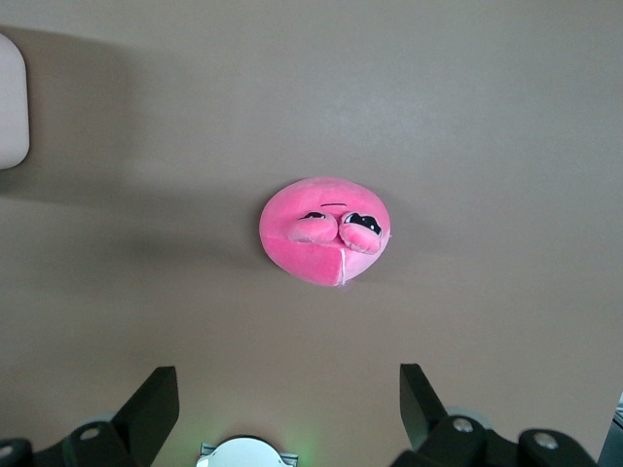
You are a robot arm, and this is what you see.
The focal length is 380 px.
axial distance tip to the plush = 10.7 in
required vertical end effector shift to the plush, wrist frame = up by 1.5 in
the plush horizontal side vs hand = right
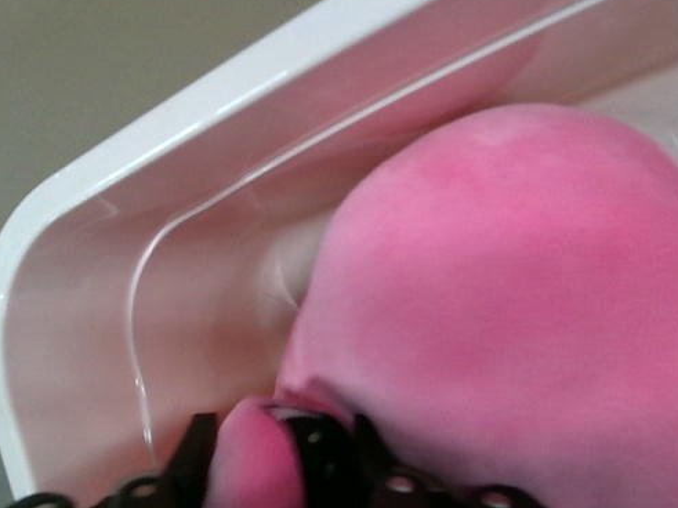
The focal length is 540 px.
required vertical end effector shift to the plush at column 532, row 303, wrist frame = up by 1.8 in
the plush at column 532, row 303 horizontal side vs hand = right
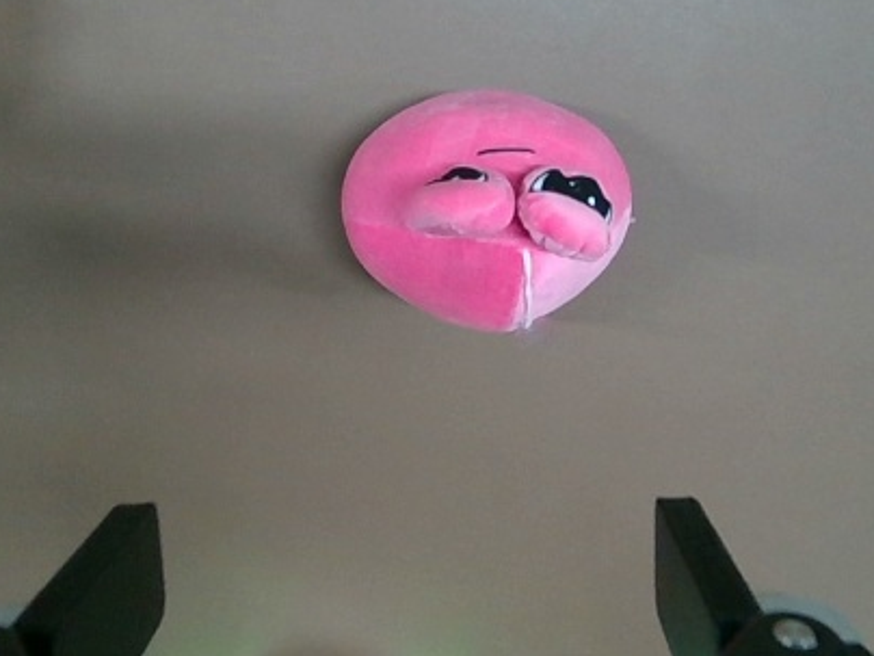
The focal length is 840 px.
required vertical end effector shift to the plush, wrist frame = up by 1.4 in
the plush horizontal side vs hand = right
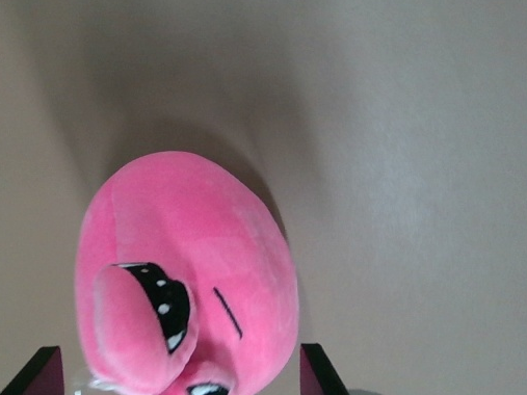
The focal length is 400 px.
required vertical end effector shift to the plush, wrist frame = up by 0.5 in
